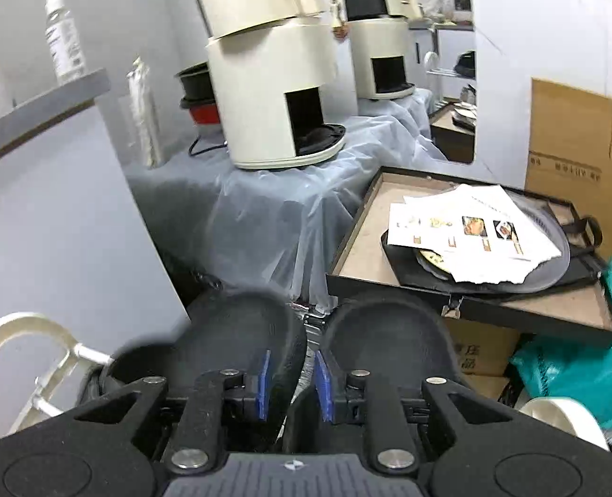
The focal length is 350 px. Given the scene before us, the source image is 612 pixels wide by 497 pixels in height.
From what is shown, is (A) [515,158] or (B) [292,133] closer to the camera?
(B) [292,133]

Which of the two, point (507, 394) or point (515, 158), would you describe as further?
point (515, 158)

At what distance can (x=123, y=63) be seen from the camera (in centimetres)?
77.8

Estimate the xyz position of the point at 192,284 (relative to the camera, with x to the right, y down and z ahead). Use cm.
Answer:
(-22.9, 7.0, 68.2)

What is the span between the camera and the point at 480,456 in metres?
0.052

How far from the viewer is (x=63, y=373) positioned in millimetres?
270

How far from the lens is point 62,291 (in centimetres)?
35.7

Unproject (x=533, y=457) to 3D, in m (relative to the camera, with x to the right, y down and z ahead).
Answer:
(0.045, 0.039, 0.048)

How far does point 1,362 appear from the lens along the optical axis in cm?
28.1

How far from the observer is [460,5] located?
2.320m

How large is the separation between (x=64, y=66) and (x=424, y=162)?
2.295 feet

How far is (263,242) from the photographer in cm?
57.6

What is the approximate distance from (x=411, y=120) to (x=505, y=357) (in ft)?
1.898

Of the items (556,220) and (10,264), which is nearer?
(10,264)

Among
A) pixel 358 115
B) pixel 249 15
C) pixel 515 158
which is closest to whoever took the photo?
pixel 249 15

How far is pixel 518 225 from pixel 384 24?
0.668 m

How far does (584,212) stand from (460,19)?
2737mm

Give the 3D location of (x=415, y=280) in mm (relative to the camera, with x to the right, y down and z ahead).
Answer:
(136, 38, 421)

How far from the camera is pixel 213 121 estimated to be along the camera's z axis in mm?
759

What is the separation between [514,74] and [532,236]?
37.0 cm

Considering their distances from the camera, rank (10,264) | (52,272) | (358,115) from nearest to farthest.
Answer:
(10,264), (52,272), (358,115)

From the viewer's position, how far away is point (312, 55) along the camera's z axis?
18.79 inches

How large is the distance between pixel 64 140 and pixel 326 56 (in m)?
0.405
